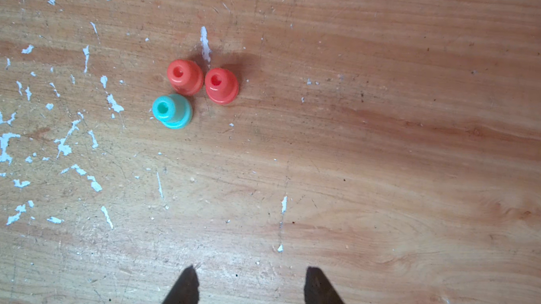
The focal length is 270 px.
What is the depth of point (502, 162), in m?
0.21
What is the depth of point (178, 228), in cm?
22.3
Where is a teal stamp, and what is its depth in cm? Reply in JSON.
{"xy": [172, 111], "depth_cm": 19.1}
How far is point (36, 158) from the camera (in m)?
0.23
